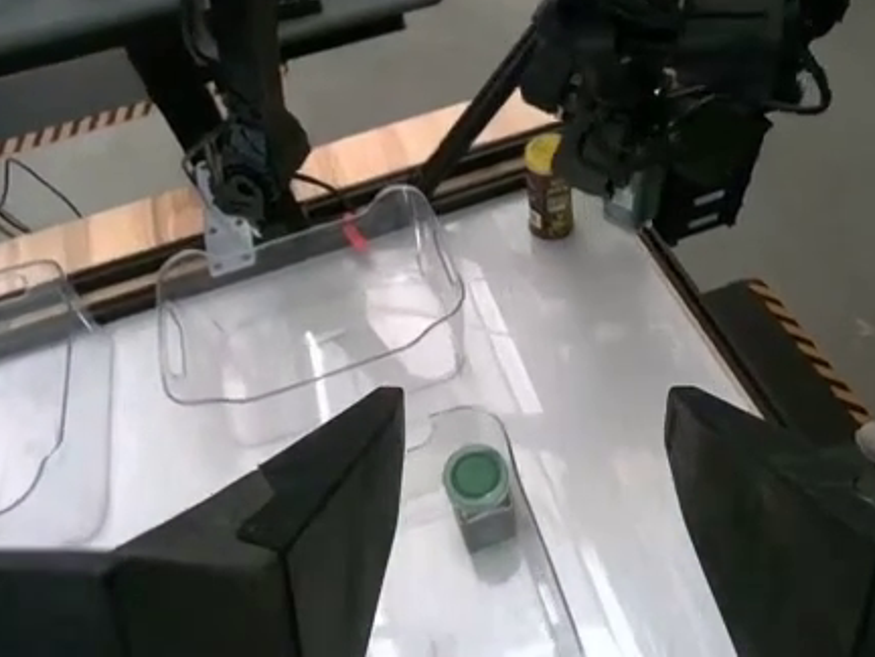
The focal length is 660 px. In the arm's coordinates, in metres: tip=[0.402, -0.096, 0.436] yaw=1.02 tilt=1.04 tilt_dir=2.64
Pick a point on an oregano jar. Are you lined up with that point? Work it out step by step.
Oregano jar: at (476, 491)
Where the gripper would land if lowered straight down: below the image
Offset right in the image ≈ -0.042 m
Offset up in the image ≈ 0.126 m
Image right, in the arm's axes = (cos(yaw), sin(yaw)) = (cos(1.02), sin(1.02)) = (0.523, 0.852)
Image up, in the arm's axes = (-sin(yaw), cos(yaw)) = (-0.852, 0.523)
Move = offset right × image right + offset up × image up = -0.042 × (0.523, 0.852) + 0.126 × (-0.852, 0.523) = (-0.129, 0.030) m
Target = tip + move = (0.402, -0.096) + (-0.129, 0.030) = (0.273, -0.066) m
Length of the move = √((-0.129)² + 0.030²) = 0.132 m
Lined up (within 0.02 m)? 0.132 ≥ 0.02, so no
